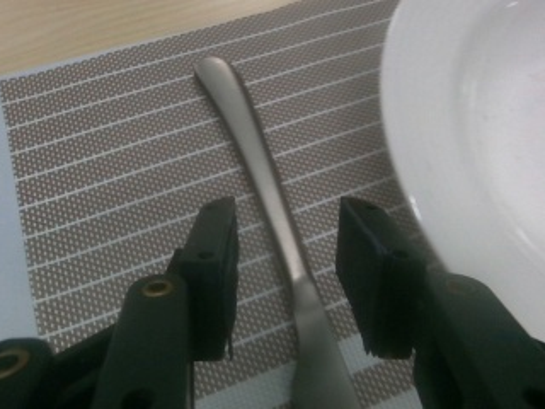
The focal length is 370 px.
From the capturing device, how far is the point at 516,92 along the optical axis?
163 mm

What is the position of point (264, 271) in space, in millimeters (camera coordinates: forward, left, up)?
(138, 3, -25)

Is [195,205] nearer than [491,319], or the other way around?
[491,319]

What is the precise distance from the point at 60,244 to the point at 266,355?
0.285 ft

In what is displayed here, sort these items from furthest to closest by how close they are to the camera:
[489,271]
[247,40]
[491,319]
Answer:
[247,40]
[489,271]
[491,319]

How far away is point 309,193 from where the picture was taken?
0.15 m

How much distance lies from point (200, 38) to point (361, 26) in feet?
0.25

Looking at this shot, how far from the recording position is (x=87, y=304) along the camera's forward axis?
129 mm

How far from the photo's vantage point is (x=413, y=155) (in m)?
0.12

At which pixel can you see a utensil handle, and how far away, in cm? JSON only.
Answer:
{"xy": [258, 161], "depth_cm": 15.1}

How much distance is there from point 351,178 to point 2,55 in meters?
0.17

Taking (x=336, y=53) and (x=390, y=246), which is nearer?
(x=390, y=246)

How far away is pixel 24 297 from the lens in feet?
0.42

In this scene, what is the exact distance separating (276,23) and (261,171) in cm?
7.7

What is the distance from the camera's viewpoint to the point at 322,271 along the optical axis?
139mm

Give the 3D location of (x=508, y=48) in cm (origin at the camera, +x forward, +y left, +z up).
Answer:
(16.0, -9.9, 6.6)

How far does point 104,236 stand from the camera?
0.451 feet

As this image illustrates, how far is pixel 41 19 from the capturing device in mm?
175
